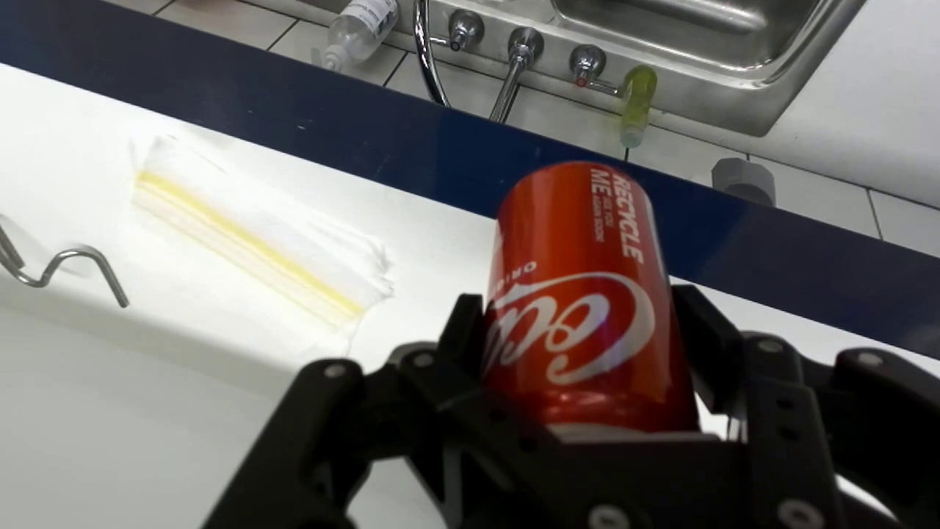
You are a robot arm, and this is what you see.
Input: width of the can?
a: 5 cm b: 11 cm
Output: a
Input: Depth check: which is nearer the camera, the yellow strip or the can?
a: the yellow strip b: the can
Output: b
